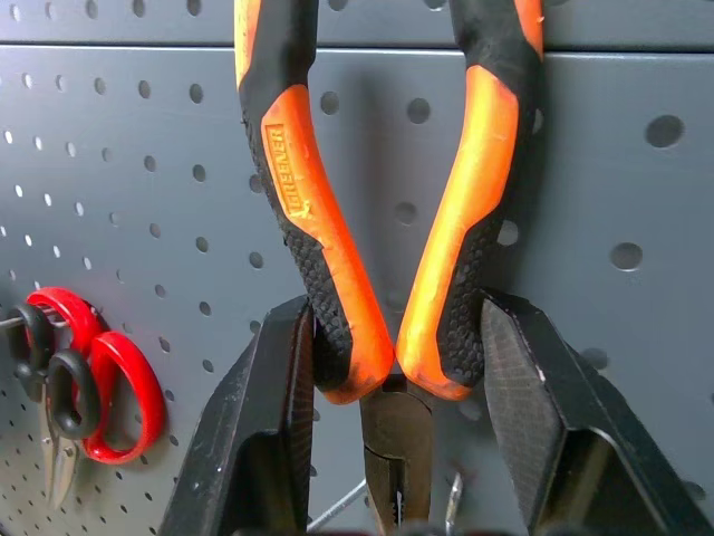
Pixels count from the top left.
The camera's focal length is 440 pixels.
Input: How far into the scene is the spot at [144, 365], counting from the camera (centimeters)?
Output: 18.2 centimeters.
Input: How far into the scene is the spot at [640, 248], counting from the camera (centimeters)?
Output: 9.1 centimeters.
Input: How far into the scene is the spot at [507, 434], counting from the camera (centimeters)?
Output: 8.0 centimeters.
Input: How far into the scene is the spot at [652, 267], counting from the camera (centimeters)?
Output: 9.1 centimeters.
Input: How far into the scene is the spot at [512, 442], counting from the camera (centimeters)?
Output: 7.7 centimeters.
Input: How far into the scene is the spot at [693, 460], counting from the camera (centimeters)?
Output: 9.9 centimeters.
